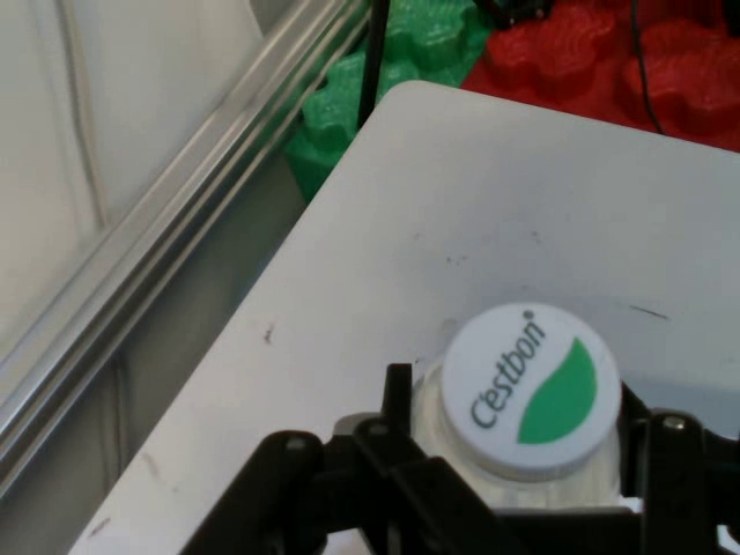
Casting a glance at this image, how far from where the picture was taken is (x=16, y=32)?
54.7cm

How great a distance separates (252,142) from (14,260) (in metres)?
0.254

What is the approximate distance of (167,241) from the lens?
68.4cm

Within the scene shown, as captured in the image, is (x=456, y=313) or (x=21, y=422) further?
(x=21, y=422)

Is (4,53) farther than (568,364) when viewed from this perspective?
Yes

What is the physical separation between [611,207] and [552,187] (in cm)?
5.0

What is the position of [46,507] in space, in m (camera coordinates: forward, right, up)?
(0.775, -0.356, -0.253)

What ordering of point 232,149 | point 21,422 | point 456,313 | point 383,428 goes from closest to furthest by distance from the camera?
point 383,428, point 456,313, point 21,422, point 232,149

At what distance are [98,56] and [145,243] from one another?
0.561 feet

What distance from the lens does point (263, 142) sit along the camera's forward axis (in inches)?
29.60

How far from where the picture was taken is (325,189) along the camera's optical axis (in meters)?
0.635

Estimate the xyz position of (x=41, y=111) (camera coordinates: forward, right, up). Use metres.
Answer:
(0.591, -0.276, 0.138)

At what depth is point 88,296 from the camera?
0.644 m

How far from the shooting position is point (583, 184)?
58.0 cm

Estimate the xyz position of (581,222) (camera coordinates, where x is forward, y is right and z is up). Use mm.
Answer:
(561, 168, 43)

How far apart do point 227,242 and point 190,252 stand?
0.507 ft

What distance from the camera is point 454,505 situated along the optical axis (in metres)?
0.102

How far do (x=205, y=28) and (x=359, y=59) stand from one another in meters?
0.179

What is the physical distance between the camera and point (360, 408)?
1.684 ft

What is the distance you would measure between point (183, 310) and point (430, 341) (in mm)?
432

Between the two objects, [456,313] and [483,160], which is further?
[483,160]

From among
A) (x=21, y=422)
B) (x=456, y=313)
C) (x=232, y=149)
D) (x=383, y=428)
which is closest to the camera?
(x=383, y=428)

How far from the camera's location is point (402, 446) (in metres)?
0.128
